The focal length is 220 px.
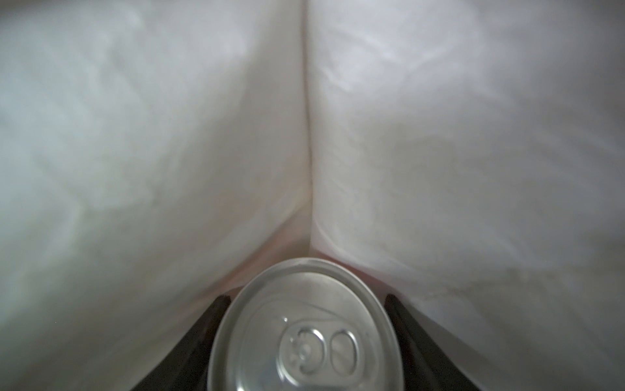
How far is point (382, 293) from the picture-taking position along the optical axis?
9.0cm

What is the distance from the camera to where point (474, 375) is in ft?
0.263

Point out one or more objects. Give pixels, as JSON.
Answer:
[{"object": "silver-topped soda can", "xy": [306, 335]}]

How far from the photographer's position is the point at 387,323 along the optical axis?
71 mm

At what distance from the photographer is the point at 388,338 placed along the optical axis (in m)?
0.070

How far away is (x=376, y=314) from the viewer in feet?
0.233

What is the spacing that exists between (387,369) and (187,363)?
0.199 feet

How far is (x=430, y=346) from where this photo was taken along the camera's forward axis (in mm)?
66

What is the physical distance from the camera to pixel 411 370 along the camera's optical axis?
70mm

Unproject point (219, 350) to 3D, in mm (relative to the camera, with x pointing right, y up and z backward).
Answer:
(-29, -50, -71)

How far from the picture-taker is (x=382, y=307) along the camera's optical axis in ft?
0.235

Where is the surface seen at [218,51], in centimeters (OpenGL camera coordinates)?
(-2.2, 3.1, -5.4)
